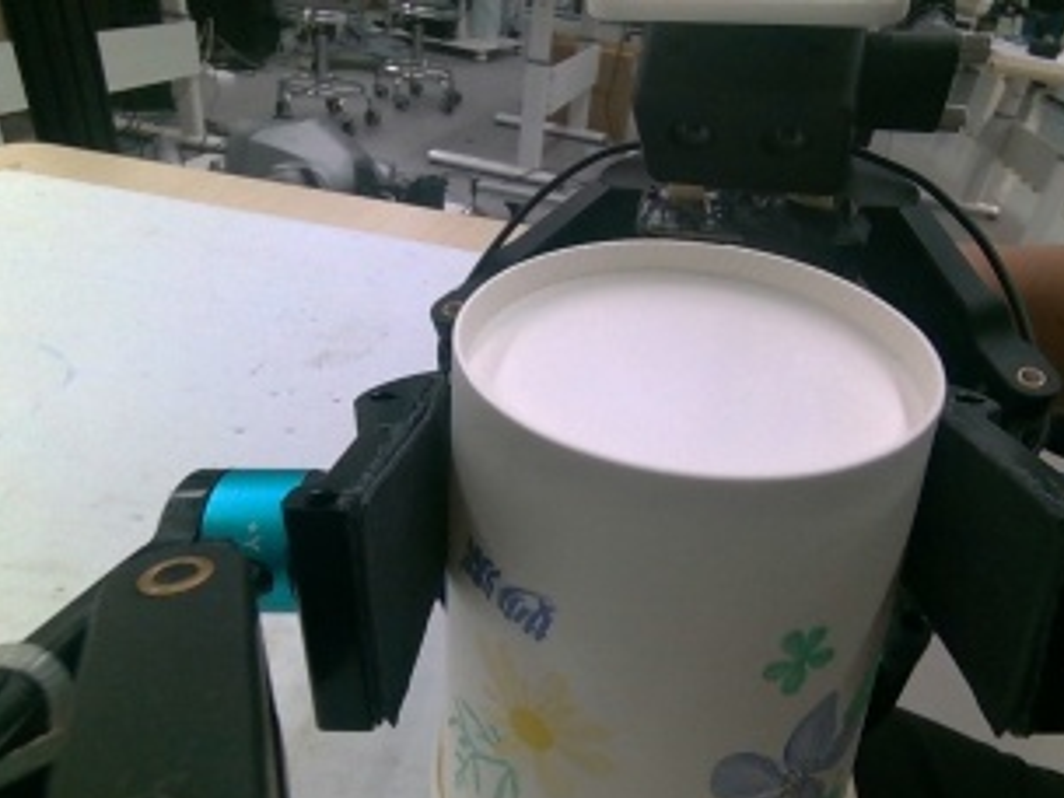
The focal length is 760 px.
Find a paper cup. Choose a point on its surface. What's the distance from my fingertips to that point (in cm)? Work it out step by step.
Where the fingertips would meet: pixel (663, 469), depth ≈ 11.4 cm
Paper cup: pixel (698, 393), depth ≈ 8.4 cm
Forward = object depth − fingertip depth = 8.4 − 11.4 = -3.0 cm
Right of the fingertips ≈ 0.1 cm
Down from the fingertips ≈ -1.0 cm
Total distance = √(forward² + right² + down²) = √((-3.0)² + 0.1² + (-1.0)²) = 3.2 cm
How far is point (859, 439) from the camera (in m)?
0.080
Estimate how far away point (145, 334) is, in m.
0.355
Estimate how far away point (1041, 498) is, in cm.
7.5
